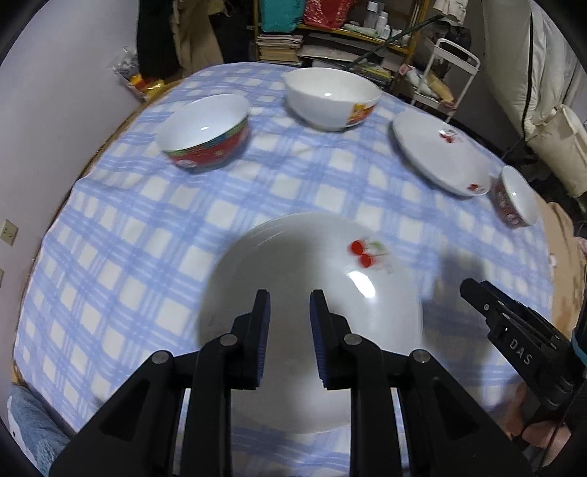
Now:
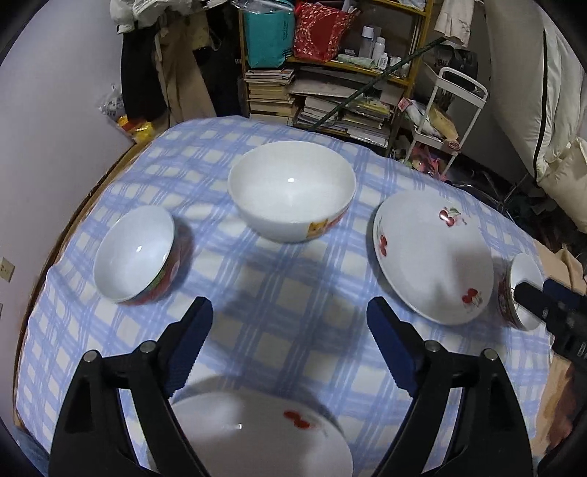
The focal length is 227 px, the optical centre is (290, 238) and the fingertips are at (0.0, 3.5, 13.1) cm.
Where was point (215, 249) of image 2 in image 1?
[271, 132]
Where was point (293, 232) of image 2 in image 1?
[337, 115]
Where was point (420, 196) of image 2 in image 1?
[424, 117]
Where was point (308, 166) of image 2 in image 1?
[340, 84]
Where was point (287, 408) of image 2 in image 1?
[351, 240]
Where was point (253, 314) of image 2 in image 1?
[310, 174]
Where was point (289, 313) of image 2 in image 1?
[340, 172]
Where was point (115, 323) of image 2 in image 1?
[165, 197]
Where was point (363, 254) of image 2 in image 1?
[388, 144]
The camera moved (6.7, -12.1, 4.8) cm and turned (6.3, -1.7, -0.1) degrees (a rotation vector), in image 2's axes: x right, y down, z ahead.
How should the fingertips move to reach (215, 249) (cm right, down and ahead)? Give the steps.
Same point in image 1: (271, 132)
Lens distortion: too large to triangulate
Depth by eye ≈ 24.4 cm
Right of the camera ≈ -8.3 cm
Down from the camera ≈ 1.2 cm
From the fingertips = (right, down, depth) − fingertips = (-8.3, 1.2, 24.4) − (0.0, 3.5, 13.1) = (-8.3, -2.3, 11.3) cm
Would the fingertips close on that exact spot? no
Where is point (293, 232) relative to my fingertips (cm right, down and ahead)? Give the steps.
Same point in image 1: (337, 115)
Lens distortion: too large to triangulate
Depth by eye ≈ 20.8 cm
Right of the camera = (x − centre x) × depth / focal length = (293 − 290) × 20.8 / 227 = 0.3 cm
Down from the camera = (y − centre y) × depth / focal length = (232 − 238) × 20.8 / 227 = -0.5 cm
From the fingertips = (right, down, depth) − fingertips = (0.3, -0.5, 20.8) − (0.0, 3.5, 13.1) = (0.3, -4.0, 7.7) cm
Would the fingertips close on that exact spot? no
